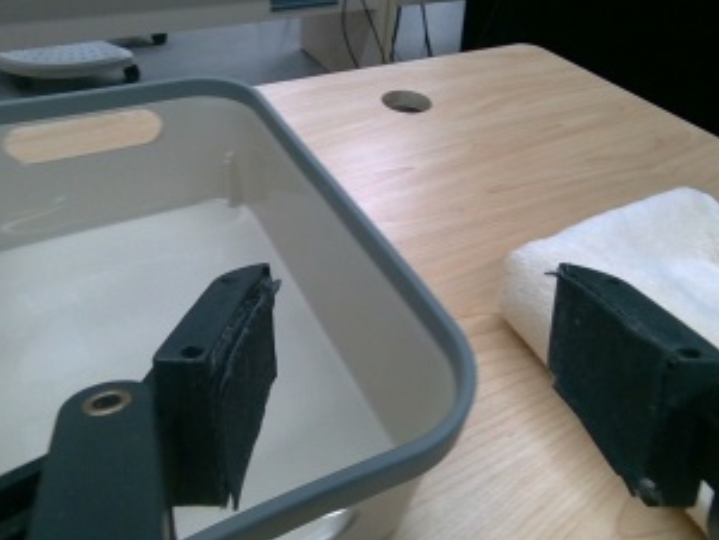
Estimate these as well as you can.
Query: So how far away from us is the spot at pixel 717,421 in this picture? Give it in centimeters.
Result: Approximately 6.8 cm.
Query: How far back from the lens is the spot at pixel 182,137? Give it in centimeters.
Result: Approximately 32.7 cm.
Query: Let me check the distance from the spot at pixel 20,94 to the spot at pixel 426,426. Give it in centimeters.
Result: Approximately 189.9 cm.
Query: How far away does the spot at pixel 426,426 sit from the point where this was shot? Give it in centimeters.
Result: Approximately 19.8 cm.
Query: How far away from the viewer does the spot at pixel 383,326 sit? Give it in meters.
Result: Approximately 0.220 m.
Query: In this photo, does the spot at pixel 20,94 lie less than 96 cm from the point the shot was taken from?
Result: No.
